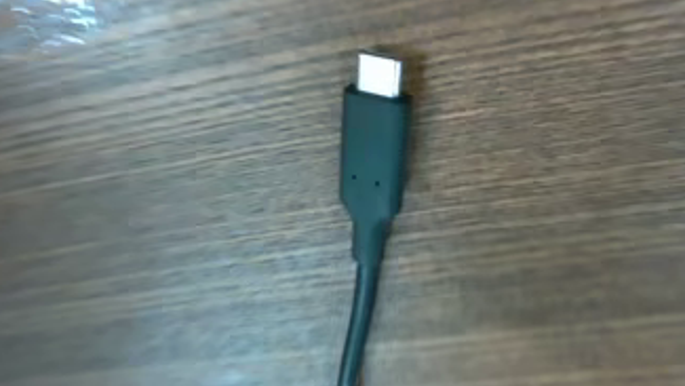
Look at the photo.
Please tell me the depth of the point at (161, 22) as seen from the camera.
a) 0.123 meters
b) 0.251 meters
a
How distant is the point at (660, 321) from the point at (669, 159)?
a) 0.035 meters
b) 0.070 meters
c) 0.017 meters
d) 0.142 meters
a
which of the point at (669, 159) and the point at (325, 330) does the camera see from farther away
a) the point at (669, 159)
b) the point at (325, 330)
b
Length of the straight line joining the point at (509, 17) and the point at (161, 22)?
a) 0.060 meters
b) 0.028 meters
a
Say the depth of the point at (384, 209).
a) 0.124 meters
b) 0.088 meters
a
Check whether the distance from the camera to the point at (509, 17) is below 0.04 meters.
a) No
b) Yes
a
Camera distance of the point at (511, 268)?
a) 0.257 meters
b) 0.132 meters
b
